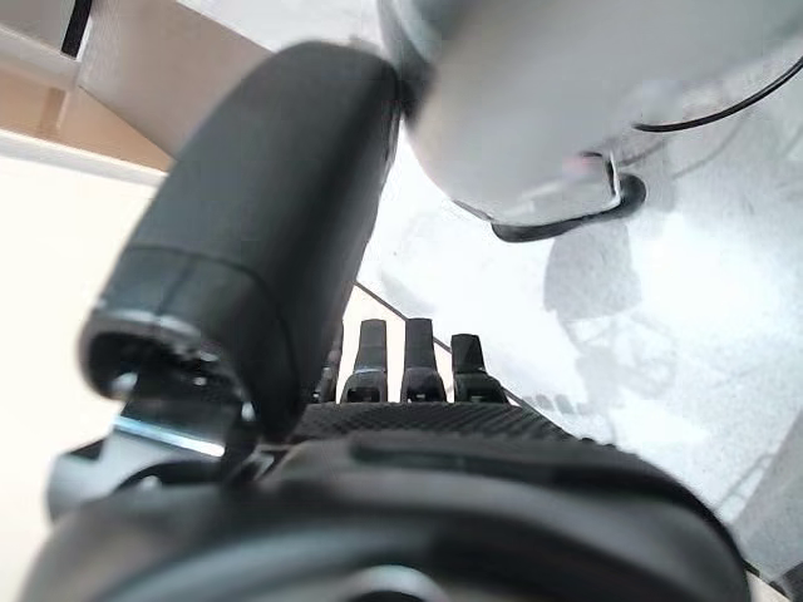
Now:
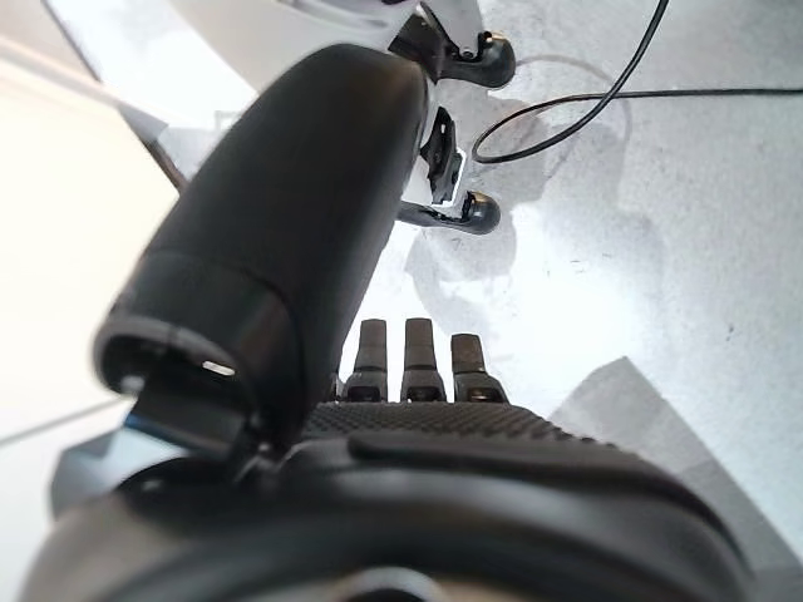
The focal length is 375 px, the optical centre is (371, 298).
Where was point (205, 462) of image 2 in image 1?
on the gripper
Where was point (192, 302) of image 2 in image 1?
on the gripper
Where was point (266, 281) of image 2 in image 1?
on the gripper
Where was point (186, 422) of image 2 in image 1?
on the gripper
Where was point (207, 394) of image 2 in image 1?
on the gripper
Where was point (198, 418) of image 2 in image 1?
on the gripper
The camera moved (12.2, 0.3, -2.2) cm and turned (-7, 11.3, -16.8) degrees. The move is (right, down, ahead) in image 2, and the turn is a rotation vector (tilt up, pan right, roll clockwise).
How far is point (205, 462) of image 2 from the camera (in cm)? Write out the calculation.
Match in image 1: it moves with the camera, so can't triangulate
Depth by eye ≈ 4.8 cm
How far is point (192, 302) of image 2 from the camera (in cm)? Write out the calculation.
Match in image 1: it moves with the camera, so can't triangulate
Depth by eye ≈ 4.8 cm
